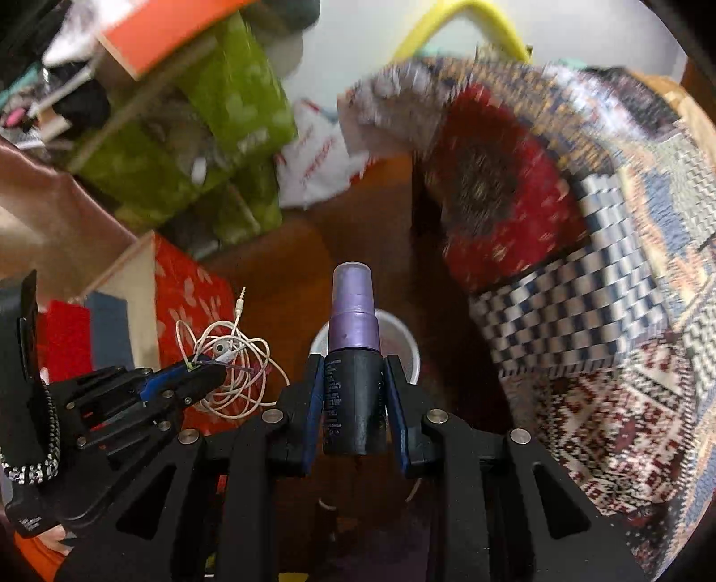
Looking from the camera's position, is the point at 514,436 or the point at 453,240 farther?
the point at 453,240

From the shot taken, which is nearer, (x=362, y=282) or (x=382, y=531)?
(x=362, y=282)

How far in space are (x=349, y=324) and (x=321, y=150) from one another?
2.258 feet

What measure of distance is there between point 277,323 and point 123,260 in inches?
16.83

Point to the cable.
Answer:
(233, 358)

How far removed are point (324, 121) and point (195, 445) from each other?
2.465 ft

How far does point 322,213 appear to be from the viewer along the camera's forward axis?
2.611ft

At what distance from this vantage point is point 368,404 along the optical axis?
99mm

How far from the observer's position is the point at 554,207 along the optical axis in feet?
0.58

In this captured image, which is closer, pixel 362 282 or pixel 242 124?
pixel 362 282

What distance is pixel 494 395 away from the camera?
54.8 cm

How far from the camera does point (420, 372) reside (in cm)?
60.3

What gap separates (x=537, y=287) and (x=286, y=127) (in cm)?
47.5

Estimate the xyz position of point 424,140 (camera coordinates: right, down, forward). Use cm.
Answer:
(10.0, -20.9, 31.8)

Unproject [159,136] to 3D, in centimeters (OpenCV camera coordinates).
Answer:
(-32.9, -27.7, 33.3)

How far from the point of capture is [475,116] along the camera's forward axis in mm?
219

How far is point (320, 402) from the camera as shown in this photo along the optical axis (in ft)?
0.32

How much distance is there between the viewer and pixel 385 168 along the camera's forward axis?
0.82m

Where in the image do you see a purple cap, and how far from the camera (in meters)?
(354, 324), 0.116 meters
